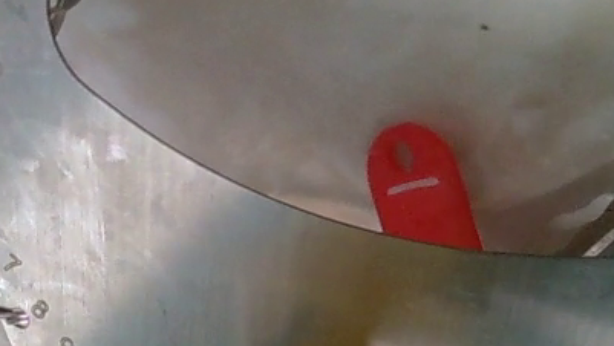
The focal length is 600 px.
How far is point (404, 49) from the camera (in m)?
0.10
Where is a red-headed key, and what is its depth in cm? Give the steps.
Location: (418, 190)
Endpoints: (376, 204), (461, 180)
Apparent size = sqrt((461 - 376)**2 + (204 - 180)**2) = 88 px
Real size ~ 1.6 cm
Distance = focal length * real size / apparent size = 600 * 1.6 / 88 = 10.9 cm
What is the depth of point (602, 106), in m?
0.09
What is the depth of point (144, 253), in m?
0.10
